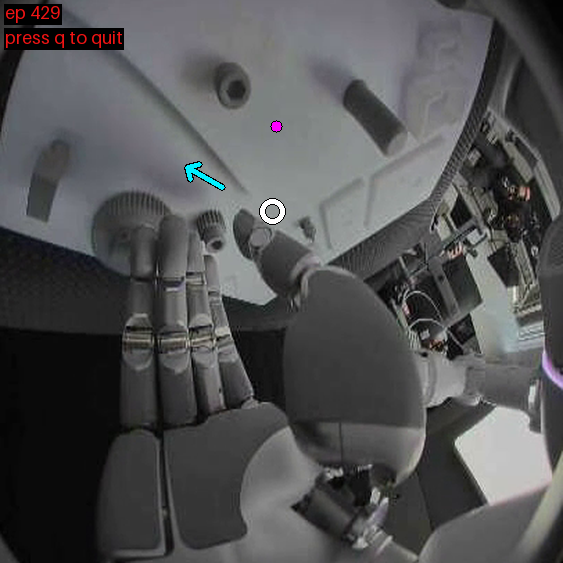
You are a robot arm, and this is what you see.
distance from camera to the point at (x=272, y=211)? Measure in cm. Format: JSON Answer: {"value_cm": 16.6}
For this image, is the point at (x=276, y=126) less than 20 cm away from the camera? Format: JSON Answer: {"value": true}
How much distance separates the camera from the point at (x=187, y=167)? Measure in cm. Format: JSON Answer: {"value_cm": 9.6}
